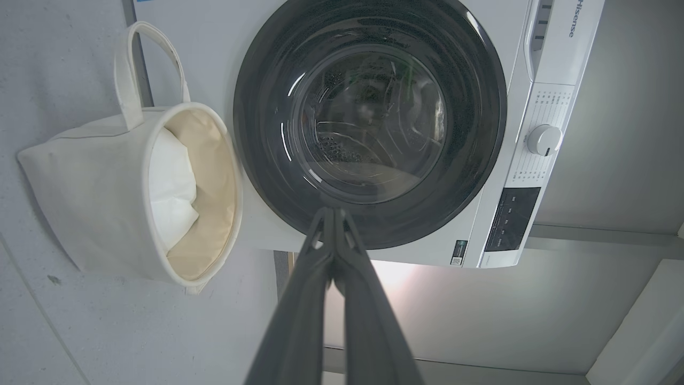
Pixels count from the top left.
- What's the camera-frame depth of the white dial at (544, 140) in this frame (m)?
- about 0.440m
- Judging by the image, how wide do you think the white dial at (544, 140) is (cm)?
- about 5.0cm
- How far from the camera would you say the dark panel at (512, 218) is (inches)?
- about 20.4in
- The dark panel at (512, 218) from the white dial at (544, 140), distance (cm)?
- about 16.4cm
